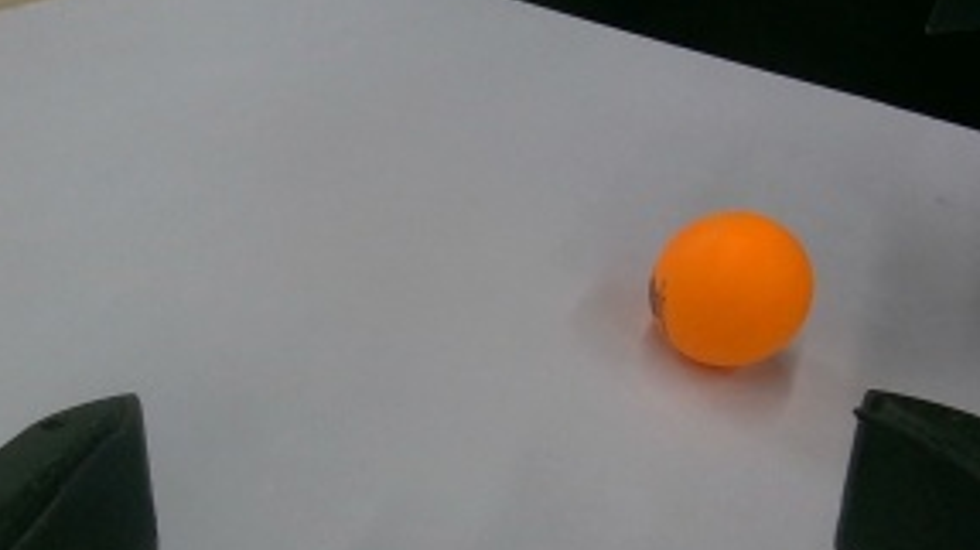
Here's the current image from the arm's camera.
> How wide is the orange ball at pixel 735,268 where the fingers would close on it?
3.8 cm
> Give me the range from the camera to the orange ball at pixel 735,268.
17.8 cm
